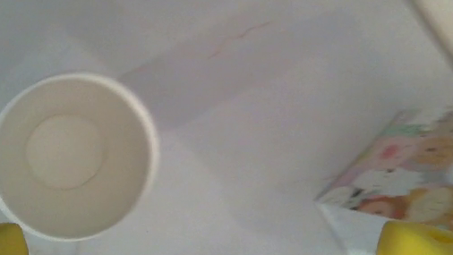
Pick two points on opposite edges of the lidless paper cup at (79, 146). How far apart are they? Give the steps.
Physical size ≈ 8.8 cm
Opposite edges: (9, 217), (132, 94)
Apparent size = √((132 − 9)² + (217 − 94)²) = 174 px
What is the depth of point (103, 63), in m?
0.336
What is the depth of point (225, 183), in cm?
37.8
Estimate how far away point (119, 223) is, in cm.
19.2
